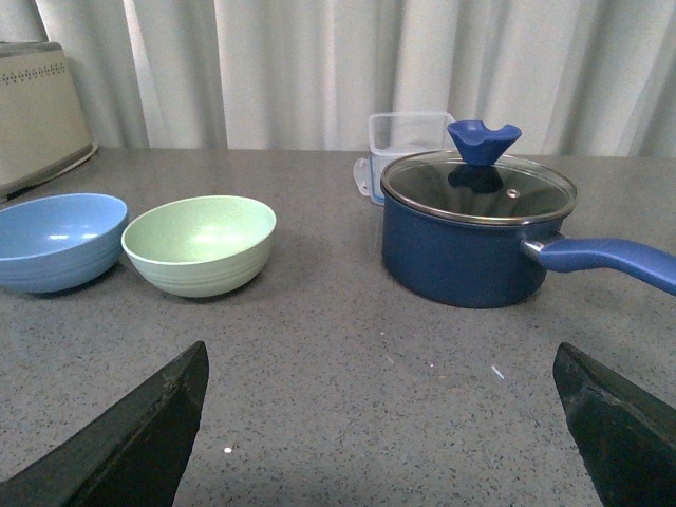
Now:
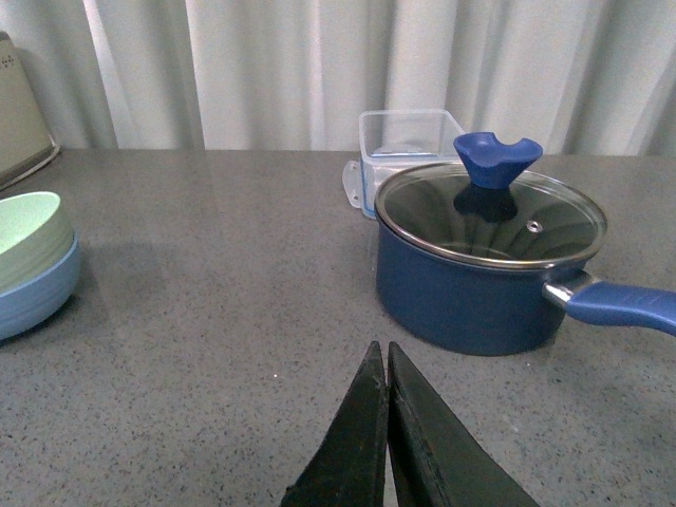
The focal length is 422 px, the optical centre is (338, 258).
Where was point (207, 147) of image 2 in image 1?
[230, 146]
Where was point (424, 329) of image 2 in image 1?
[422, 285]
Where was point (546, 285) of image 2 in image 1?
[523, 241]
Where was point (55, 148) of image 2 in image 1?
[94, 146]
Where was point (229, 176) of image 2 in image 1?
[250, 171]
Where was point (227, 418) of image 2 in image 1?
[255, 349]
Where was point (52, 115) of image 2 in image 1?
[91, 117]
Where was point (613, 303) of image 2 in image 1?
[574, 249]
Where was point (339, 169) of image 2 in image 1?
[350, 165]
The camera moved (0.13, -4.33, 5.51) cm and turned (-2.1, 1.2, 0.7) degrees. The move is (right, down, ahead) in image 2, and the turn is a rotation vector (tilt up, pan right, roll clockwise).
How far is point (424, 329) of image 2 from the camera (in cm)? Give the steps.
In image 1: (422, 285)
Lens distortion: small
Corrected for the turn = (422, 285) rotated by (2.1, -1.2, -0.7) degrees = (413, 268)
Shift in y = 268 - 329 = -61 px
Pixels from centre = 268 - 258 = 10 px
Depth = (focal length * move down - pixels from centre * move ahead) / shift = (422 * (-4.33) - 10 * 5.51) / (-61) = (-1827.26 - 55.1) / (-61) = -1882.36 / (-61) = 30.9 cm
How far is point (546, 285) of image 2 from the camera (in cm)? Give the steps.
In image 1: (523, 241)
Lens distortion: small
Corrected for the turn = (523, 241) rotated by (2.1, -1.2, -0.7) degrees = (513, 224)
Shift in y = 224 - 285 = -61 px
Pixels from centre = 224 - 258 = -34 px
Depth = (focal length * move down - pixels from centre * move ahead) / shift = (422 * (-4.33) - (-34) * 5.51) / (-61) = (-1827.26 - (-187.34)) / (-61) = -1639.92 / (-61) = 26.9 cm
